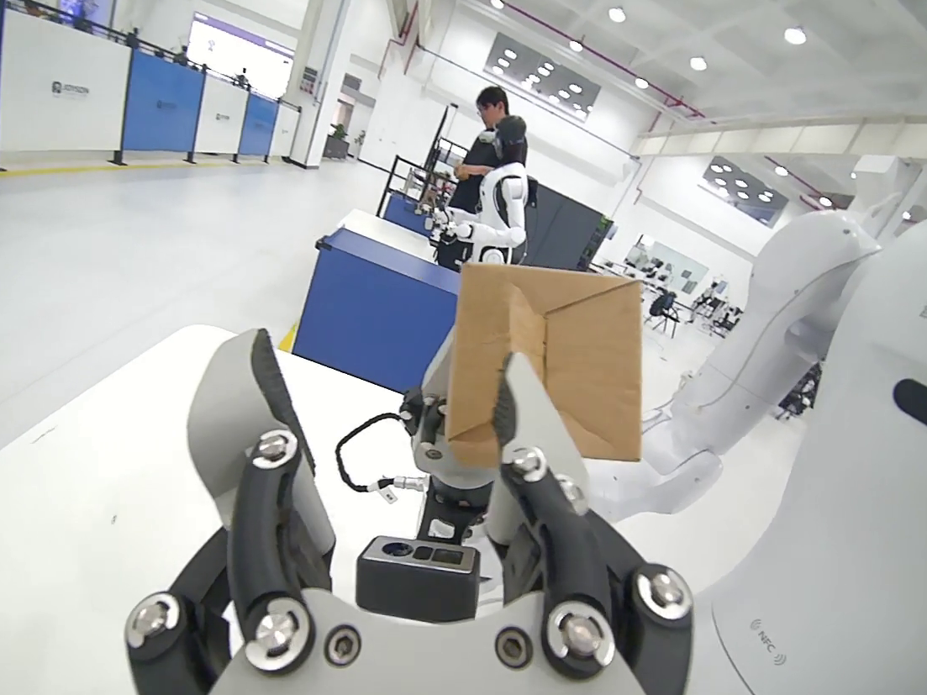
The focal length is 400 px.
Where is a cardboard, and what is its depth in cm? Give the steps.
Pixel: (577, 327)
Edge pixels: (451, 365), (641, 369)
Apparent size = sqrt((641 - 451)**2 + (369 - 365)**2) = 190 px
Real size ~ 7.9 cm
Distance = focal length * real size / apparent size = 400 * 7.9 / 190 = 16.6 cm
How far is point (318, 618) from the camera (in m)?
0.06
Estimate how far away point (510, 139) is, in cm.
218.5
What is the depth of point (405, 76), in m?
6.89
